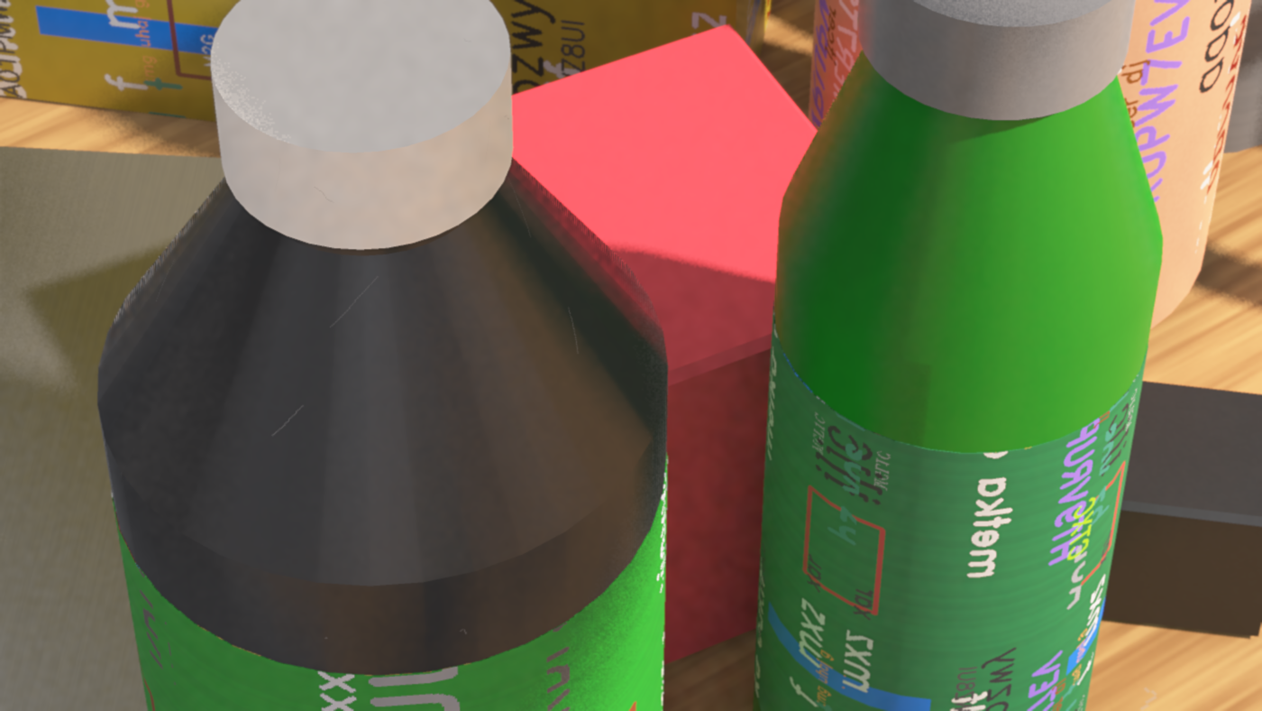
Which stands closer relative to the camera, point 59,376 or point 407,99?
point 407,99

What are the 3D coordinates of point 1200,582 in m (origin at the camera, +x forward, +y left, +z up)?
(0.455, -0.081, -0.032)

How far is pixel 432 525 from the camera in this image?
1.089 feet

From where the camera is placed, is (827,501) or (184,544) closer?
(184,544)

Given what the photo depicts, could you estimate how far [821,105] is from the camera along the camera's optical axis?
485 millimetres

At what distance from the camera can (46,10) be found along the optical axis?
1.724 feet

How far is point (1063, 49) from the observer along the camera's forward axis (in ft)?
1.113

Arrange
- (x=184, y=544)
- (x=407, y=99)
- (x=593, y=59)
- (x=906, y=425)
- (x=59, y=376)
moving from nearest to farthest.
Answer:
(x=407, y=99) < (x=184, y=544) < (x=906, y=425) < (x=59, y=376) < (x=593, y=59)

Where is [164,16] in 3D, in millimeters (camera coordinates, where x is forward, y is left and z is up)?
(522, 76, 55)

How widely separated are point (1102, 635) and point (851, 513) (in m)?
0.090

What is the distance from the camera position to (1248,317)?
50.7 cm

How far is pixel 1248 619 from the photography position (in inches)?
18.06

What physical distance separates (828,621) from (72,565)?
116 mm

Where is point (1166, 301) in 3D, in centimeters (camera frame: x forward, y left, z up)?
(49.6, -8.3, 0.8)

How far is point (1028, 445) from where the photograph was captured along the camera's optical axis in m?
0.372

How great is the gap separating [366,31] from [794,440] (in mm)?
90

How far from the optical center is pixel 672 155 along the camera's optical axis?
0.444 m

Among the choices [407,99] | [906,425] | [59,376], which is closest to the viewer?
[407,99]

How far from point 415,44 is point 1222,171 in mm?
240

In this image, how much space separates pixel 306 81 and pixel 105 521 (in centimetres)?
15.7

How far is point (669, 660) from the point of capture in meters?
0.456

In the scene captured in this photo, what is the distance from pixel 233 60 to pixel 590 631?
77 mm

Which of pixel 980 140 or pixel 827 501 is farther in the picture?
pixel 827 501
